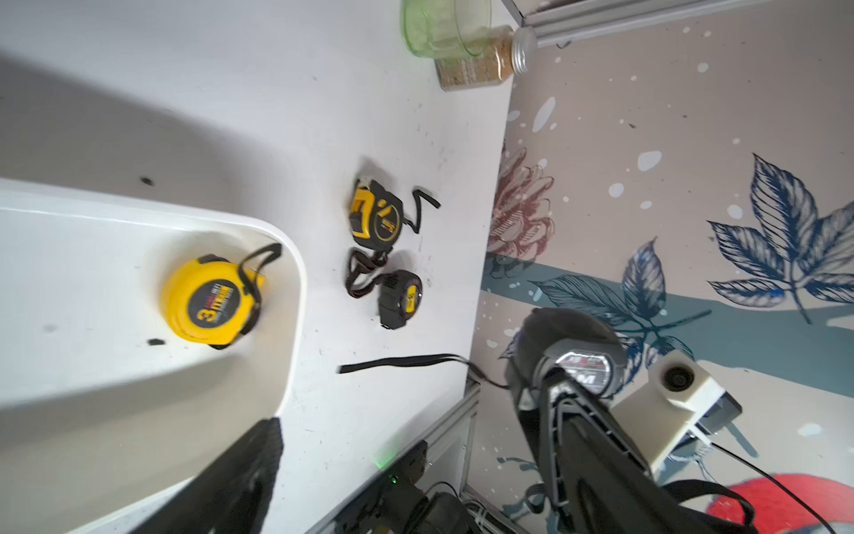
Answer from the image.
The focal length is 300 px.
the yellow-black tape at column 376, row 217 offset left or right of the fingertips (cm; positive means right): -5
the dark tape at column 399, row 298 offset left or right of the fingertips (cm; positive means right): -3
gripper approach offset of the dark tape at column 399, row 298 (cm): 25
fingers to the yellow-black tape at column 376, row 217 forward along the approach axis (cm): 24
